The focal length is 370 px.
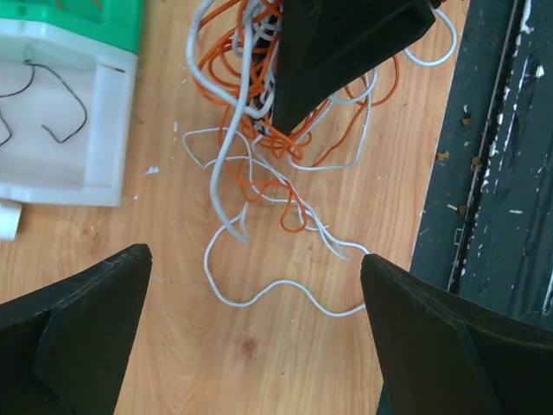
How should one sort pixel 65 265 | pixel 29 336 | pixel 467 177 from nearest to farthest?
pixel 29 336
pixel 467 177
pixel 65 265

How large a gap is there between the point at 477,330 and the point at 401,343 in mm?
35

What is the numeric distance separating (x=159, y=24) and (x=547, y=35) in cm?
30.0

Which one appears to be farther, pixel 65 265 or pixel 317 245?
pixel 65 265

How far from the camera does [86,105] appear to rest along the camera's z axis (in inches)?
12.47

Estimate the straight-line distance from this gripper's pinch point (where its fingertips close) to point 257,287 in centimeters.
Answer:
17.3

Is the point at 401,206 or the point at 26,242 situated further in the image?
the point at 26,242

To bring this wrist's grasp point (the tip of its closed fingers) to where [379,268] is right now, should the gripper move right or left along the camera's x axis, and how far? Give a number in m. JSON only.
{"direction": "right", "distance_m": 0.044}

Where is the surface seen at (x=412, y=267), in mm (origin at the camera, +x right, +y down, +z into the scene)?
(110, 49, 308)

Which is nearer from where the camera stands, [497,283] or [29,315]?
[29,315]

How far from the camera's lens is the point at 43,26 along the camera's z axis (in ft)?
0.777

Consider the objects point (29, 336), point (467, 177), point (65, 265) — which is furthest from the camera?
point (65, 265)

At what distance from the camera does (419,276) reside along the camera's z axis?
1.013ft

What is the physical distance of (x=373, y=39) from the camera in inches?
5.47

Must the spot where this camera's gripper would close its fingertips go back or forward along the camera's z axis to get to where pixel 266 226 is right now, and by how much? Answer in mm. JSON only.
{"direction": "forward", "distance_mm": 162}

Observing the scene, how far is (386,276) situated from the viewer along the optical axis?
12.2cm

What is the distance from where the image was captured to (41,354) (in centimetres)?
7.3

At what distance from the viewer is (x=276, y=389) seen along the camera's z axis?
0.319m

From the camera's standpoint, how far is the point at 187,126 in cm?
31.2

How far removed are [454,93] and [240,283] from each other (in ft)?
0.753

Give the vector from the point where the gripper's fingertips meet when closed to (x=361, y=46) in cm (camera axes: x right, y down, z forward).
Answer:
(4.0, -8.0, -0.9)

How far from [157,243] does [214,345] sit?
102 millimetres

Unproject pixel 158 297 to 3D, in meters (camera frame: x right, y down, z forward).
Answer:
(-0.105, 0.080, 0.323)

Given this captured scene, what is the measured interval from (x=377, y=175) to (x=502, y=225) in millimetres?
102

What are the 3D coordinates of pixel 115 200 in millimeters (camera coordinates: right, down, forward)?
(-128, -6, 289)

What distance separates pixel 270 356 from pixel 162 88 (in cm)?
24.6

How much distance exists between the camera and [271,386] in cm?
31.9
